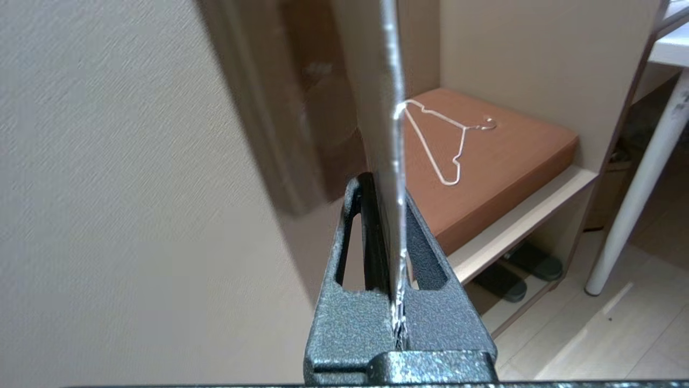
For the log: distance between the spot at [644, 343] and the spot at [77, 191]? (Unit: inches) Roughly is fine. 49 inches
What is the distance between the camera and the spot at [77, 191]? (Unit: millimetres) 137 millimetres
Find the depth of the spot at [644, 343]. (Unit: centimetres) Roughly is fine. 91 centimetres
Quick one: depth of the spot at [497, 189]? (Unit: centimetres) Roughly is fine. 69 centimetres
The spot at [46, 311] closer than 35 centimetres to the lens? yes
